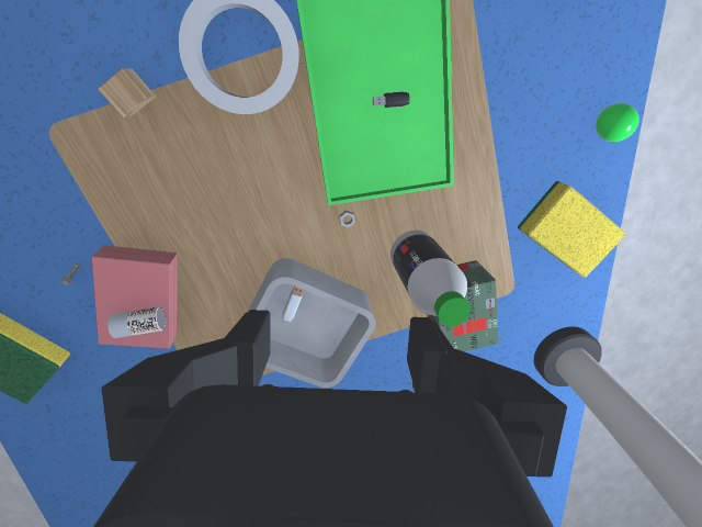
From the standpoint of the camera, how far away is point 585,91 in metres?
0.455

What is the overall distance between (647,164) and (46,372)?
1.634m

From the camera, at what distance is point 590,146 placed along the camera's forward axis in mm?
482

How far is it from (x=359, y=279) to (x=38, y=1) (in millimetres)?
405

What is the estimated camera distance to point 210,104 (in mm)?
414

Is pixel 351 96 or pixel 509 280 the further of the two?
pixel 509 280

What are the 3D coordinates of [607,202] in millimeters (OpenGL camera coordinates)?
(315, 75, -513)

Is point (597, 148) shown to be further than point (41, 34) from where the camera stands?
Yes

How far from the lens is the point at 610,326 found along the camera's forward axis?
5.263 feet

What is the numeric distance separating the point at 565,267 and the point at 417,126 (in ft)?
0.907

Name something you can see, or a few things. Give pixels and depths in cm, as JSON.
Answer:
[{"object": "nut", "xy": [347, 223], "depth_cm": 47.7}, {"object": "plug", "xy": [392, 99], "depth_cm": 41.8}, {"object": "tray", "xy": [366, 68], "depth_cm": 41.5}, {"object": "cube", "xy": [126, 92], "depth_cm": 37.5}, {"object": "bin", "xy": [314, 323], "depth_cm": 52.6}, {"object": "bottle", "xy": [431, 278], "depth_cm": 39.8}]

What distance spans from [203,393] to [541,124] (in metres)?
0.480

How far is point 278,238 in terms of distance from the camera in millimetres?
479

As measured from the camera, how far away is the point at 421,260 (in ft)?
1.385

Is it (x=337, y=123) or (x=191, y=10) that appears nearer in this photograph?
(x=191, y=10)

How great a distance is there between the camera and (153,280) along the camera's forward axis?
445mm

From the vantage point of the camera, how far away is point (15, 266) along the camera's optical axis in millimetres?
456

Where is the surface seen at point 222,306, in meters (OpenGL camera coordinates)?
(-0.156, -0.052, -0.505)
